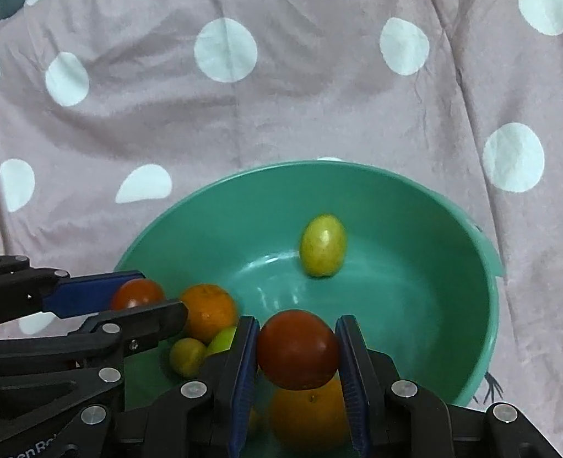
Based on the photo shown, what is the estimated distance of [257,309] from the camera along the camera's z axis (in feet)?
0.794

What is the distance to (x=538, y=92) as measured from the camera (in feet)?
0.800

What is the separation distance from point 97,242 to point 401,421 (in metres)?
0.345

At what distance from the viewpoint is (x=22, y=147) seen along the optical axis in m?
0.349

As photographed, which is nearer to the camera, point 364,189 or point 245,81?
point 364,189

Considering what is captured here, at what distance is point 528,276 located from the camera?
22.7 centimetres

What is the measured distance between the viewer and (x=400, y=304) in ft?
0.708

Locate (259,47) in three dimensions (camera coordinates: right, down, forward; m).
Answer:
(-0.025, -0.187, 0.314)

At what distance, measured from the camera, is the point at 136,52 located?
0.309 m

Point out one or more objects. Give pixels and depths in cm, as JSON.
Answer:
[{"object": "green bowl", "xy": [464, 278], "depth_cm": 16.1}, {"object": "red tomato", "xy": [298, 348], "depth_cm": 10.4}, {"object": "yellow-green fruit", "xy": [323, 244], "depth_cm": 23.4}]

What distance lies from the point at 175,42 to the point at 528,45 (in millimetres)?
369

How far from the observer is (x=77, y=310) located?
0.443 ft

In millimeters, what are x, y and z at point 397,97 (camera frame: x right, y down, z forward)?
(126, -145, 339)

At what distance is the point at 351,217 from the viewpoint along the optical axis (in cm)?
23.9

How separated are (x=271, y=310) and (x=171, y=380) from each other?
0.088m

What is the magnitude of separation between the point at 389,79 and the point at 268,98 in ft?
0.449

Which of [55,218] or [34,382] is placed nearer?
[34,382]

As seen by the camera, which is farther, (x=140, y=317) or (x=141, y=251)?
(x=141, y=251)
